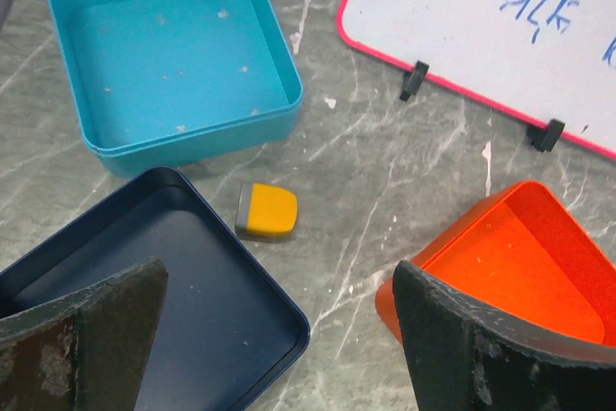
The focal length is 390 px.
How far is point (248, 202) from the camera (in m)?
0.340
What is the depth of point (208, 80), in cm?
38.3
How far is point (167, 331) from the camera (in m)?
0.324
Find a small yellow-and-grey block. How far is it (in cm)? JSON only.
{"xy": [267, 212], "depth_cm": 34.0}
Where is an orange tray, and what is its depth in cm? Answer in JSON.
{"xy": [516, 255], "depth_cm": 39.1}
